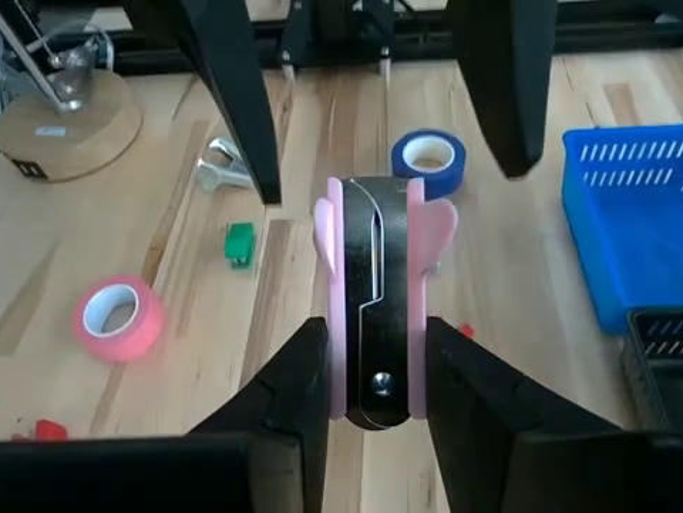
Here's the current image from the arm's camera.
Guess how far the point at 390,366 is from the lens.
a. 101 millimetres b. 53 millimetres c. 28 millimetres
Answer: a
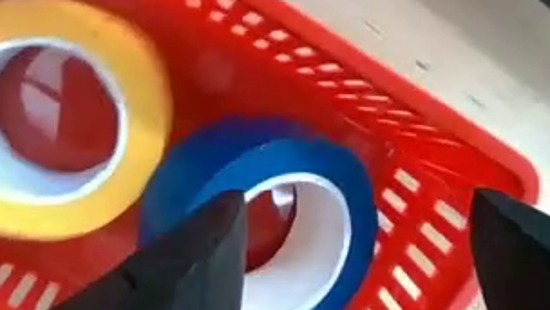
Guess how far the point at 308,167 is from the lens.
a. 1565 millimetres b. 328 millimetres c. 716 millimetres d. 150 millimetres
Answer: d
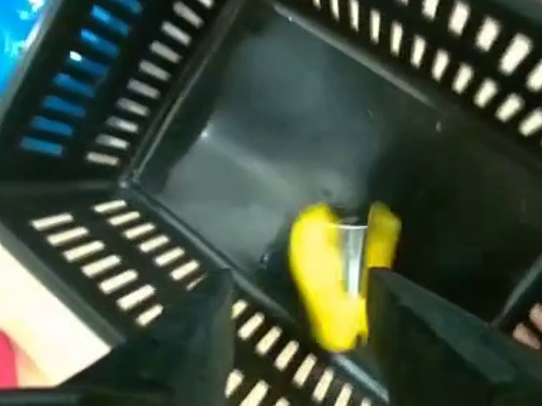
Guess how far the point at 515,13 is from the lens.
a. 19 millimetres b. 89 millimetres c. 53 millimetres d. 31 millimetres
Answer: b
